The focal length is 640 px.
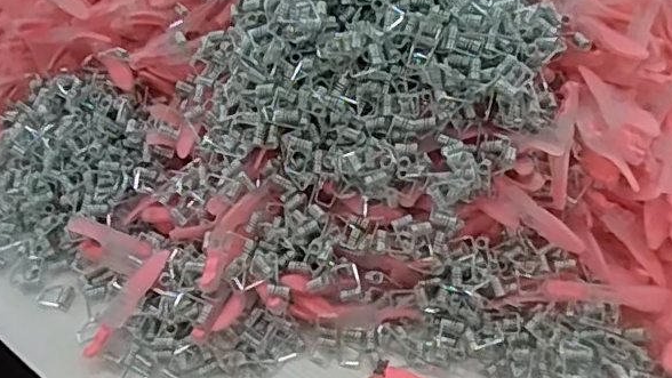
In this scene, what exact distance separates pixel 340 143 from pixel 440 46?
0.281 ft

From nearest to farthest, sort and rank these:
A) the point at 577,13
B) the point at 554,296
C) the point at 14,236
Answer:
1. the point at 554,296
2. the point at 577,13
3. the point at 14,236

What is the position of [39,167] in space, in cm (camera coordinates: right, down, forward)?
(-21.6, -1.6, 46.6)

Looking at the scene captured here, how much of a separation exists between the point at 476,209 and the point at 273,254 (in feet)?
0.42

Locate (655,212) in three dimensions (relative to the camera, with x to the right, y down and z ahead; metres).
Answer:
(0.187, 0.014, 0.375)

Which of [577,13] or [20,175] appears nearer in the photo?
[577,13]

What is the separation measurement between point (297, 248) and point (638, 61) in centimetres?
24.2

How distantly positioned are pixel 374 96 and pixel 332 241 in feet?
0.31

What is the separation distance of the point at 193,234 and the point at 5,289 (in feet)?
0.48

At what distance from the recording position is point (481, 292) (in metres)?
0.38

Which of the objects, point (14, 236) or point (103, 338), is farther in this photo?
point (14, 236)

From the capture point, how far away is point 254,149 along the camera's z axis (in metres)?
0.41

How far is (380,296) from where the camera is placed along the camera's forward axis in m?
0.40

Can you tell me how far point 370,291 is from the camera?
0.40 m

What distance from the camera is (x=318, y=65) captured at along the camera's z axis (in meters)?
0.40

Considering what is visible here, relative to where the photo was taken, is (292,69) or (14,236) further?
(14,236)

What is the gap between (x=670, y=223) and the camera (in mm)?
369

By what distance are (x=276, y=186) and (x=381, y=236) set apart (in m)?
0.08

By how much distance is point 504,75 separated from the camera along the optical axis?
382 millimetres

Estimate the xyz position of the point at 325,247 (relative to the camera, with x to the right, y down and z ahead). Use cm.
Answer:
(-0.7, 3.6, 39.9)

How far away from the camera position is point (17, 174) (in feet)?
1.56

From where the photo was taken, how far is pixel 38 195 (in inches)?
18.12

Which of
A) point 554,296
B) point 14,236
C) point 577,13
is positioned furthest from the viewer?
point 14,236
